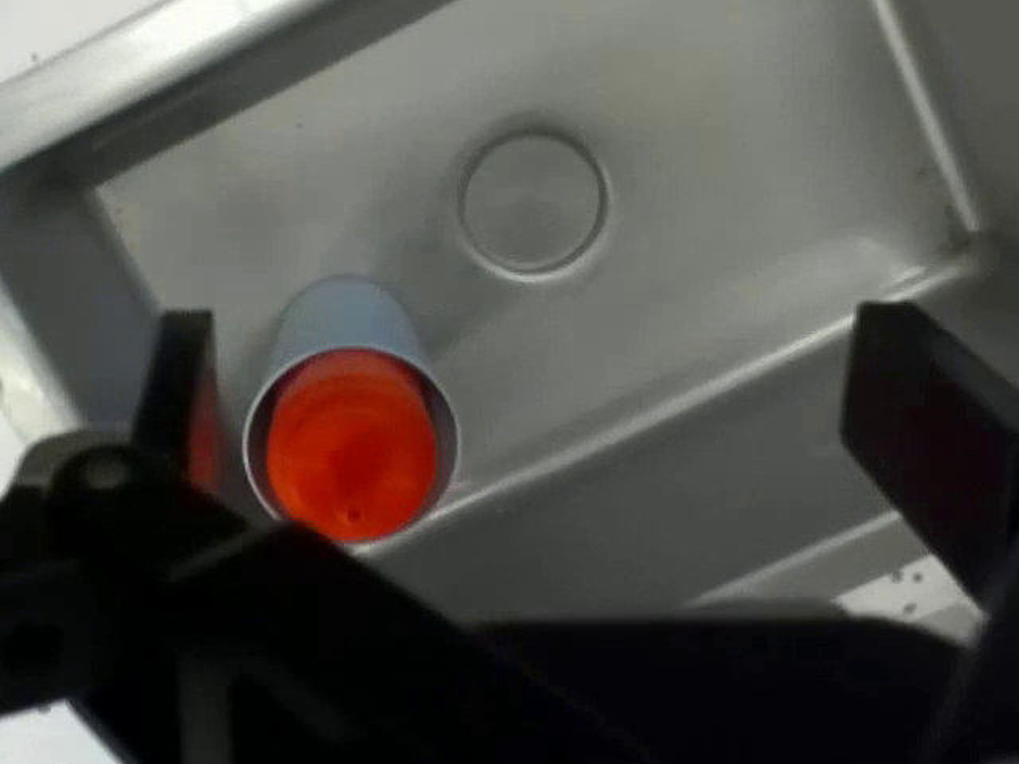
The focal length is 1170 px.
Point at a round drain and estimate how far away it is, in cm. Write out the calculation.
Pixel: (530, 204)
Edges: (460, 203), (605, 203)
Size in pixels = 605 - 460 = 145 px
Physical size: about 3.9 cm
Distance = focal length * physical size / size in pixels = 1170 * 3.9 / 145 = 31.5 cm
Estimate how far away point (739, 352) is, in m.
0.320
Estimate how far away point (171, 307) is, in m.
0.319
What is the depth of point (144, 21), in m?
0.235
